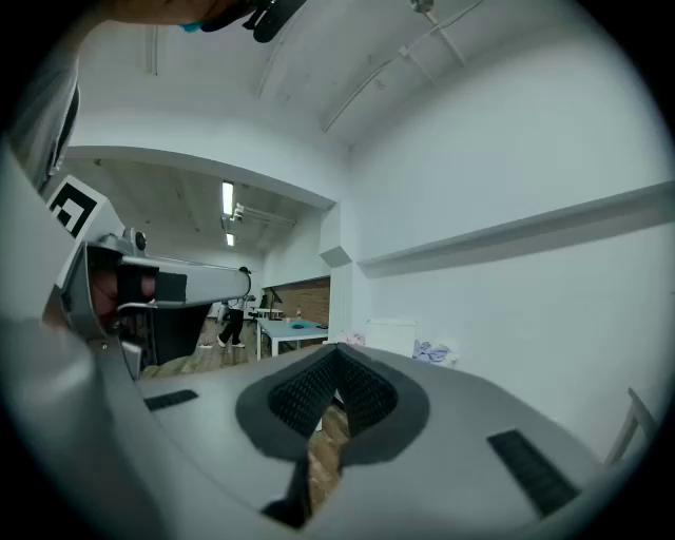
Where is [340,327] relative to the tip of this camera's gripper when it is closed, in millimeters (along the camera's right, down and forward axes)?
(37, 516, 1409)

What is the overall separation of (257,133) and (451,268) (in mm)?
2011

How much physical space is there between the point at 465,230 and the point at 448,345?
720 mm

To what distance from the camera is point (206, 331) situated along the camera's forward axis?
129.54 inches

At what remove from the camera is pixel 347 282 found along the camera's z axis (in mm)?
1514

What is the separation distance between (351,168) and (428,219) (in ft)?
4.184

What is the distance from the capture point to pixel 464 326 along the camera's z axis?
2.612ft

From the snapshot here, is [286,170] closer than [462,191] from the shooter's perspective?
No

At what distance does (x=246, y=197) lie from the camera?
3.016m

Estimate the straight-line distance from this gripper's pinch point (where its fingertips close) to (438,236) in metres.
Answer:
1.018

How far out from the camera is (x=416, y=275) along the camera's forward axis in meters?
1.133

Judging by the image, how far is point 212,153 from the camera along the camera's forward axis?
940mm

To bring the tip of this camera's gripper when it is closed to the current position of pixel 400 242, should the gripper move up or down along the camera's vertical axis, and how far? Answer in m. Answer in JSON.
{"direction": "up", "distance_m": 0.255}

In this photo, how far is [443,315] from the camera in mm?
919

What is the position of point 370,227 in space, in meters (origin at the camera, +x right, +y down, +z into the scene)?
(0.299, -0.378, 1.373)

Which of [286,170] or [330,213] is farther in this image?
[330,213]

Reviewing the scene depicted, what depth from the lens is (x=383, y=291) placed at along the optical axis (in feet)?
4.508

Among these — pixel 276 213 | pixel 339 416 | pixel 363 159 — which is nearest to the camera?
pixel 339 416

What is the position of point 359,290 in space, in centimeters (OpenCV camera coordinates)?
(20.5, 19.4, 146.3)

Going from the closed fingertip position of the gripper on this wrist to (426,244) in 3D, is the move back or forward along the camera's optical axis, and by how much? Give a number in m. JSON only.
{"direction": "forward", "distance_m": 0.835}

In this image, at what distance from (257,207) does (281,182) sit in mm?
2563

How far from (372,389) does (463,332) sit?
109.9 centimetres

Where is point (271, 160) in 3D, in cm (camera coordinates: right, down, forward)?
(-59.5, -99.2, 122.4)

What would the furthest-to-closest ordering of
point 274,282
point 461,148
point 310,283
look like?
point 274,282, point 310,283, point 461,148

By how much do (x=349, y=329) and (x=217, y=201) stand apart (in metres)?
4.067

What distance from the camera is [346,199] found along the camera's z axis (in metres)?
1.557

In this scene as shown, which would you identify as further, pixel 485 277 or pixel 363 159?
pixel 363 159
